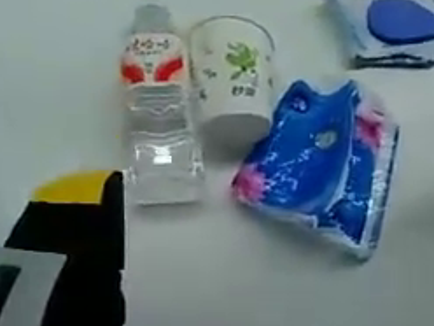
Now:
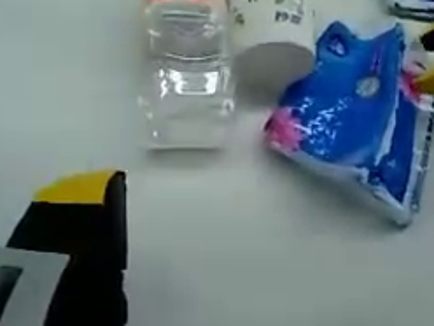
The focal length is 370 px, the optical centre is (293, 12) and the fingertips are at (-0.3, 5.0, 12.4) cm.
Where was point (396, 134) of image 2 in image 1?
[351, 180]
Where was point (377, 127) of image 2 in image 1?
[332, 176]
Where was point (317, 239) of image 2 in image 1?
[282, 275]
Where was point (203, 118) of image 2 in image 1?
[177, 178]
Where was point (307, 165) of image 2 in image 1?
[270, 214]
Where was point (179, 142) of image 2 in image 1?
[157, 199]
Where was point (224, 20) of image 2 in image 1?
[190, 94]
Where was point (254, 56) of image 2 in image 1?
[216, 126]
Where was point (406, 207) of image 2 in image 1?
[364, 245]
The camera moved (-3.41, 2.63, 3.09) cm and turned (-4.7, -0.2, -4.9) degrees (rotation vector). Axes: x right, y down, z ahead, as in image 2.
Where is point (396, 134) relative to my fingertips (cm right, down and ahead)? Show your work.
Same point in image 1: (351, 180)
Lens distortion: large, but it mostly cancels out here
Corrected for the turn = (351, 180) rotated by (4.7, 0.2, 4.9) degrees = (338, 149)
Disparity in x = 338 - 396 = -58 px
Pixels from centre = 338 - 293 = 45 px
Depth = (focal length · move right - pixels from centre · move ahead) / disparity = (370 · (-3.41) - 45 · 3.09) / (-58) = (-1261.7 - 139.05) / (-58) = -1400.75 / (-58) = 24.2 cm
Right of the camera ≈ 7.2 cm
Down from the camera ≈ 8.5 cm
Offset = (right, down, depth) - fingertips = (7.2, 8.5, 24.2) - (-0.3, 5.0, 12.4) = (7.5, 3.5, 11.8) cm
Between the fingers? no
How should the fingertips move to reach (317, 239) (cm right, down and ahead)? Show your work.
Same point in image 1: (282, 275)
Lens distortion: too large to triangulate
Depth ≈ 18.1 cm
Right of the camera ≈ 1.4 cm
Down from the camera ≈ 12.8 cm
Offset = (right, down, depth) - fingertips = (1.4, 12.8, 18.1) - (-0.3, 5.0, 12.4) = (1.7, 7.8, 5.7) cm
Between the fingers? no
